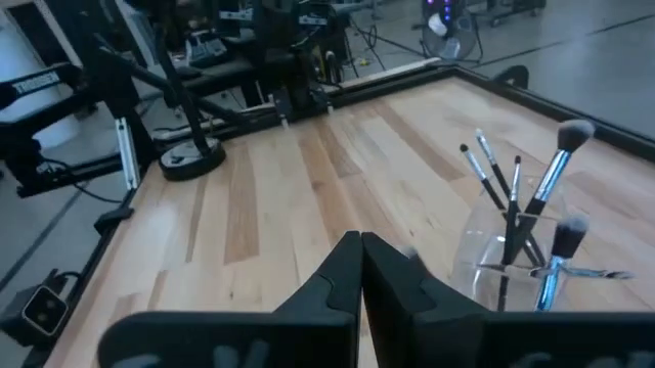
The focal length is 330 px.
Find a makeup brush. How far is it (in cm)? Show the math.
Position in the image: (571, 228)
Endpoints: (536, 303), (577, 216)
Size in pixels = √((577 − 536)² + (303 − 216)²) = 96 px
Physical size ≈ 6.0 cm
Distance from the camera = focal length × physical size ÷ size in pixels = 330 × 6.0 ÷ 96 = 20.6 cm
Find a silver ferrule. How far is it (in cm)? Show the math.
Position in the image: (560, 159)
Endpoints: (540, 199), (564, 152)
Size in pixels = √((564 − 540)² + (199 − 152)²) = 53 px
Physical size ≈ 4.4 cm
Distance from the camera = focal length × physical size ÷ size in pixels = 330 × 4.4 ÷ 53 = 27.4 cm
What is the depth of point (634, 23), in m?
3.13
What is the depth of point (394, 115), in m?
0.66
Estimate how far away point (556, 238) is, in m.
0.20
